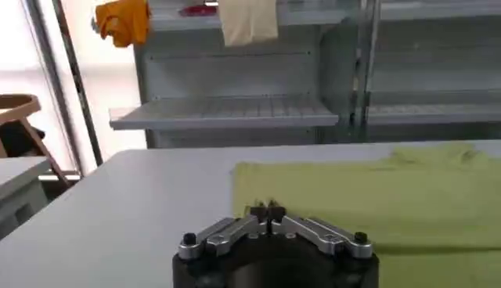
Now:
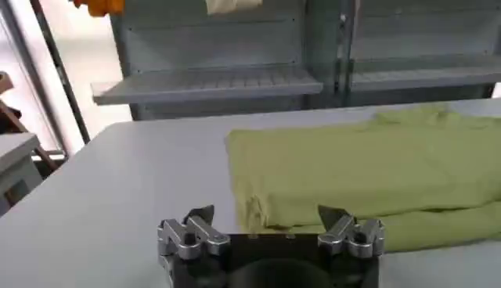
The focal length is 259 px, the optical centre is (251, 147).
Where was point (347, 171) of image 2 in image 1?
[363, 217]
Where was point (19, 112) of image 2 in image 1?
[43, 133]
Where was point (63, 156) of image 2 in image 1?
[78, 177]
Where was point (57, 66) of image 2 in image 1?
[79, 91]
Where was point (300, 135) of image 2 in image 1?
[312, 172]
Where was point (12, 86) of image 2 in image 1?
[39, 108]
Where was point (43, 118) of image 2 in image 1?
[64, 138]
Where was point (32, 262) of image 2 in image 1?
out of view
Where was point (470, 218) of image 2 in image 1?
out of view
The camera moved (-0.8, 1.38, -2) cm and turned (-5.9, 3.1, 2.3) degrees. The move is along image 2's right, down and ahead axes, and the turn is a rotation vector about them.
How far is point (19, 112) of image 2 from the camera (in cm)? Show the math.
Same point in image 1: (43, 133)
Lens distortion: small
Corrected for the turn = (43, 133) rotated by (5.9, -3.1, -2.3) degrees = (16, 114)
Parallax in x = 16 − 19 = -3 px, too small to triangulate
Depth ≈ 149.3 cm
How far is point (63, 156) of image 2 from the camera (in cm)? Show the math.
Same point in image 1: (78, 177)
Lens distortion: small
Corrected for the turn = (78, 177) rotated by (5.9, -3.1, -2.3) degrees = (59, 158)
Parallax in x = 59 − 63 = -4 px, too small to triangulate
Depth ≈ 180.7 cm
